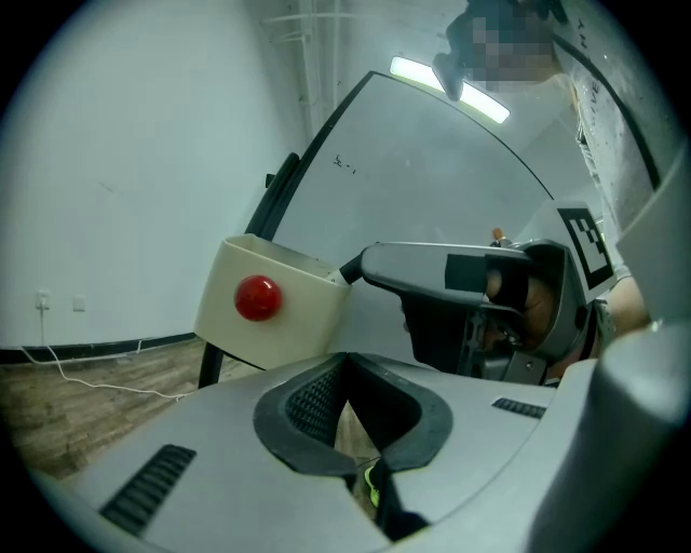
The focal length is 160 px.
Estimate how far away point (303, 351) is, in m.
0.113
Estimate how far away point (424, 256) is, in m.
0.089
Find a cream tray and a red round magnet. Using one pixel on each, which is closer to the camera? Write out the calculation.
Cream tray: pixel (297, 314), depth ≈ 11.1 cm
Red round magnet: pixel (257, 297), depth ≈ 9.1 cm
Comparison: 9.1 < 11.1
Answer: red round magnet
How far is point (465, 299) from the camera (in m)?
0.074
